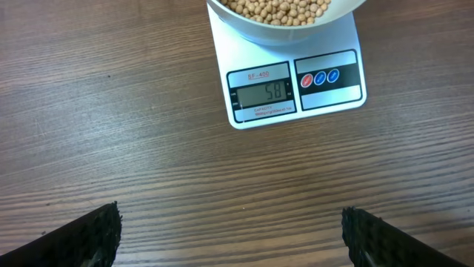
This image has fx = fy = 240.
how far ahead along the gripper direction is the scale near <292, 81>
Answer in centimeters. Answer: That'd be 18.4 cm.
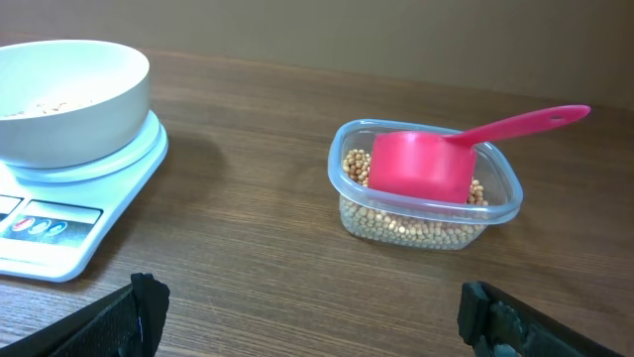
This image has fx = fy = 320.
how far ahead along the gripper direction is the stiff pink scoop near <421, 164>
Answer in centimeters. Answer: That'd be 15.4 cm.
